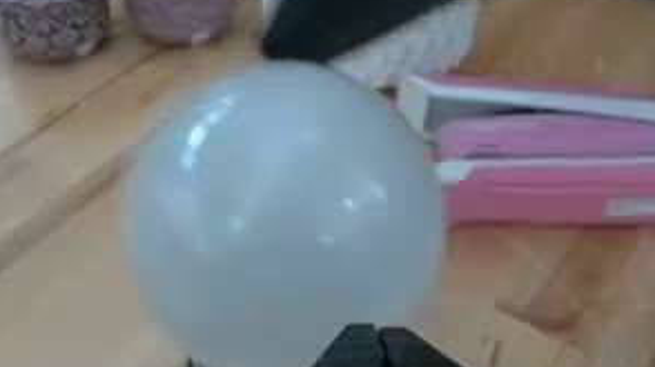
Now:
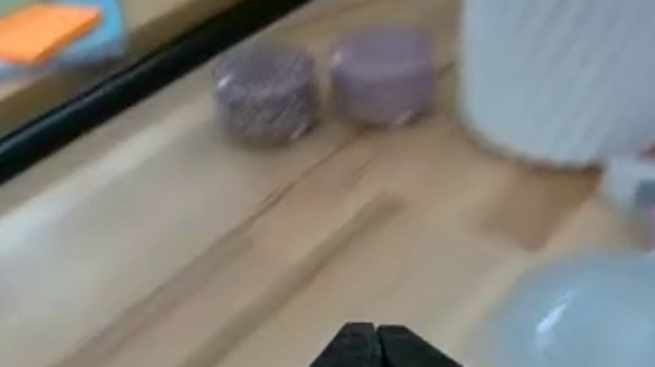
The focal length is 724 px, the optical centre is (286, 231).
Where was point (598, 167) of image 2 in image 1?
[394, 86]
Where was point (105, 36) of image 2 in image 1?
out of view
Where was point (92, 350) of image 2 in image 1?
out of view
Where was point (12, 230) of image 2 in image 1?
out of view
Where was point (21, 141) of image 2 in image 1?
out of view
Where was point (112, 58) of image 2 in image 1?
out of view
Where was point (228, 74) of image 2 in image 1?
out of view
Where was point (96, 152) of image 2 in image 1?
out of view
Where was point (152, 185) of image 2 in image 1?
out of view
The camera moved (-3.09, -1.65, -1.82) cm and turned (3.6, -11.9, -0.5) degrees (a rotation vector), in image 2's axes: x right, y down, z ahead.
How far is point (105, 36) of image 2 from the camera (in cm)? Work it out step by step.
Same point in image 1: out of view, so can't triangulate
Depth by eye ≈ 52.0 cm
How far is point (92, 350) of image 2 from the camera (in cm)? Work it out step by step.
Same point in image 1: out of view, so can't triangulate
Depth by eye ≈ 32.5 cm
